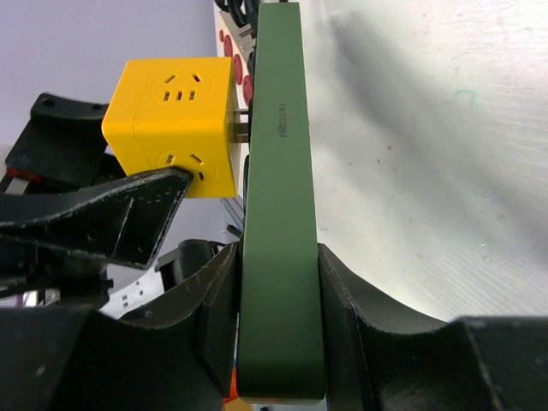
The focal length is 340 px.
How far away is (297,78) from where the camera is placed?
0.580ft

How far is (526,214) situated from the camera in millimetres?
154

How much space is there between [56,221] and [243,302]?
146 millimetres

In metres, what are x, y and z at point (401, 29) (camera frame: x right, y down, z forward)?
(0.074, -0.111, 0.204)

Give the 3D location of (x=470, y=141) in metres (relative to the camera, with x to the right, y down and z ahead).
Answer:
(0.099, -0.036, 0.174)

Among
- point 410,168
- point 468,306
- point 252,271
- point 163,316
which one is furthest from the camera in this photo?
point 410,168

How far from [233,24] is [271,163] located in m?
0.317

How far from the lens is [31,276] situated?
0.279 m

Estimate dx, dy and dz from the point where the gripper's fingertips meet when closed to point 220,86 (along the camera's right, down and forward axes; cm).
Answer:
(-2.9, -8.2, 2.2)

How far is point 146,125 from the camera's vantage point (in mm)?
159

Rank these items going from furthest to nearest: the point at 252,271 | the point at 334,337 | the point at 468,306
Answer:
the point at 468,306
the point at 252,271
the point at 334,337

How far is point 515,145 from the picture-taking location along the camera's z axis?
6.02 inches

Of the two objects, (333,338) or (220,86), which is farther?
(220,86)

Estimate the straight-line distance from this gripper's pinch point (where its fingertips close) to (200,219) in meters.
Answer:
0.647

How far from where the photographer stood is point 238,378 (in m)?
0.103

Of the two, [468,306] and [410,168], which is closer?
[468,306]

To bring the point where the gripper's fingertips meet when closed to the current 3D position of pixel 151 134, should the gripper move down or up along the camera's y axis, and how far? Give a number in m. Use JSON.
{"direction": "up", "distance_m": 0.054}

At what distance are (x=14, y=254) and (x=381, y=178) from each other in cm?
28.5

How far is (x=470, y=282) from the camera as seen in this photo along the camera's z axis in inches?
7.44

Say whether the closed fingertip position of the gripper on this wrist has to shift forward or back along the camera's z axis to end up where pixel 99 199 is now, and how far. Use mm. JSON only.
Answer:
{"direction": "forward", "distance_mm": 34}

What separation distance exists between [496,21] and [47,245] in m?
0.263

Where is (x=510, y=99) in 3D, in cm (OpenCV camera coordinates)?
(10.5, -5.1, 15.2)

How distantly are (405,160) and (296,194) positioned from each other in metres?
0.114

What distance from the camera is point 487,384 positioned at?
0.098 feet

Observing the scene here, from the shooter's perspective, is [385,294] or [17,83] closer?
[385,294]

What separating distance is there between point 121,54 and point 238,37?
0.305m

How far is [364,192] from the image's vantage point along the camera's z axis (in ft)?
0.880
